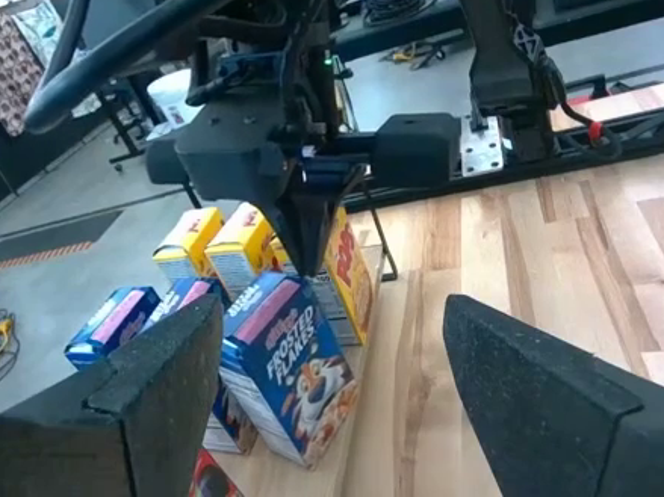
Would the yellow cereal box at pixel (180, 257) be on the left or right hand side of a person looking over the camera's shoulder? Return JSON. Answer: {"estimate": "left"}
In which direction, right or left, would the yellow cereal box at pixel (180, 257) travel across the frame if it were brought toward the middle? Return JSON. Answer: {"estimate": "right"}
